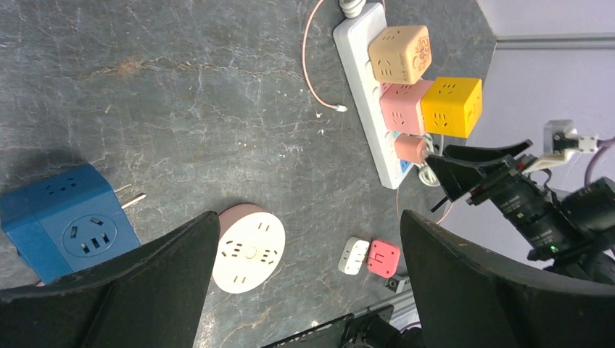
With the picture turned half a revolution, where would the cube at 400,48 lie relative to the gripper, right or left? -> left
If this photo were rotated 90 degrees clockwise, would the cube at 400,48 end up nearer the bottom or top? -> bottom
